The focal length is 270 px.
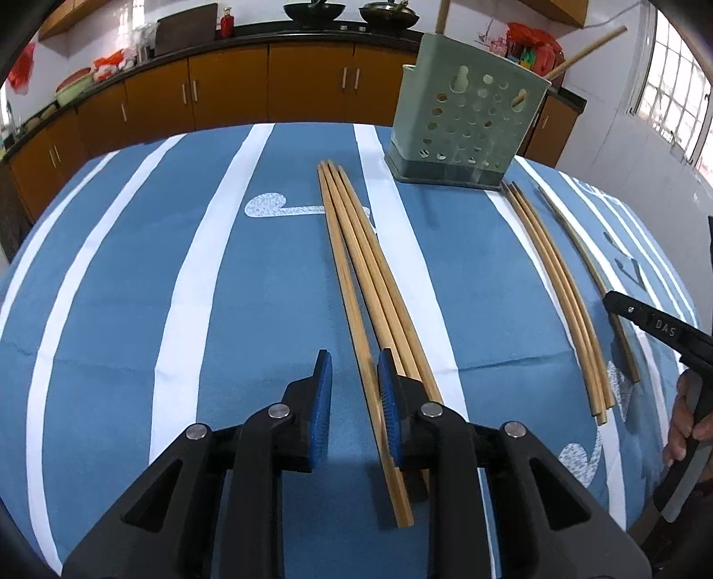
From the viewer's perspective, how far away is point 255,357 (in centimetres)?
12.9

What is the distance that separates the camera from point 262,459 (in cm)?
5.3

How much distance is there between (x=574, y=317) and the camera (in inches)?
6.37

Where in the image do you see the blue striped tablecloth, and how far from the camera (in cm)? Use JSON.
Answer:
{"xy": [134, 312], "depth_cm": 13.1}

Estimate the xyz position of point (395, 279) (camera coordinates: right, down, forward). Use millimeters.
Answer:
(25, -6, 169)

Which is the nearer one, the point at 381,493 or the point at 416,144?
the point at 381,493

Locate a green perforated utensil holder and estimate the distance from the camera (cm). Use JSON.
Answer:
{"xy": [466, 120], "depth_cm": 19.5}

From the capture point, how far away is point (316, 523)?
8.4 cm

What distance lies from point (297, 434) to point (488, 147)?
0.278m

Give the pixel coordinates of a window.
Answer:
(669, 89)

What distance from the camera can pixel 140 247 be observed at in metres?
0.162

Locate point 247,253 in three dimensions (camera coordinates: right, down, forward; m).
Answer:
(-0.070, -0.023, 0.170)

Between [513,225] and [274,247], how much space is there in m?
0.215

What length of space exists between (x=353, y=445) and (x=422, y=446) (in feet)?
0.188

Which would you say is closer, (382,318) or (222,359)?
(222,359)

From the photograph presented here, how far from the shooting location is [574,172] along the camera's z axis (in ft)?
4.408

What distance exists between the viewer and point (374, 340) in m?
0.142

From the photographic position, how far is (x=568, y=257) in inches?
8.55

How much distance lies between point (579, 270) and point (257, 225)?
29.8 centimetres

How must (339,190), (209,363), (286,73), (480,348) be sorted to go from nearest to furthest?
(209,363) < (480,348) < (339,190) < (286,73)
